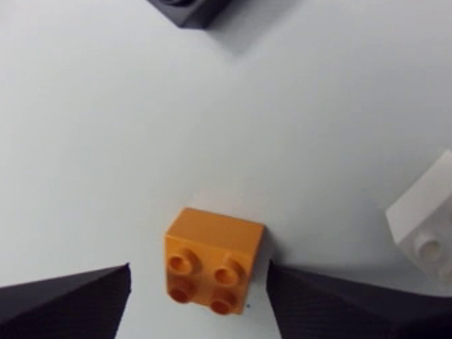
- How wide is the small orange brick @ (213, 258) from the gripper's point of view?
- Approximately 3.1 cm.
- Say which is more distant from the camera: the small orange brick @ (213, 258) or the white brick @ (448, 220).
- The small orange brick.
